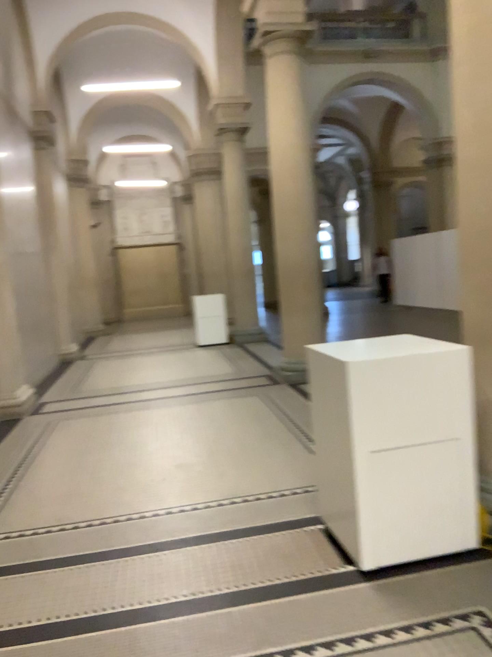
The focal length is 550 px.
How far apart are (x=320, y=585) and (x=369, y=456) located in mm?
610

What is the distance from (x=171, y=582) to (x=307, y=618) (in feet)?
2.26

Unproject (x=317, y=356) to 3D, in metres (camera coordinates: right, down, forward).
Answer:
(0.35, 0.15, 2.73)

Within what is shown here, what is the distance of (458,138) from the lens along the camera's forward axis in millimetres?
2766

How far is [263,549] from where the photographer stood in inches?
111

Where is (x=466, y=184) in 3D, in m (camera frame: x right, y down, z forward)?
(1.10, -0.71, 2.76)

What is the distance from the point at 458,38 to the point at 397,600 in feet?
8.60

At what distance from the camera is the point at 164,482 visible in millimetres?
3846

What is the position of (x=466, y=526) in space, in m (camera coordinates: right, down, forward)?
(1.03, 0.94, 2.60)

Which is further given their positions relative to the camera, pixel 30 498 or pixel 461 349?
pixel 30 498

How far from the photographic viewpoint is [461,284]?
114 inches

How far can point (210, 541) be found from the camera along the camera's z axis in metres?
2.95

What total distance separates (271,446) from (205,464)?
589mm

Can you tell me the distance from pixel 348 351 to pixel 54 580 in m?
1.82

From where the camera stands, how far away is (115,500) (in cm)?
362

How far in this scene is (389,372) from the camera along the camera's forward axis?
2451 millimetres

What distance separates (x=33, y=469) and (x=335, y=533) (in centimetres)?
263

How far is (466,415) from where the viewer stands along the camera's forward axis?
255 cm

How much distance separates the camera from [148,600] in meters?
2.46
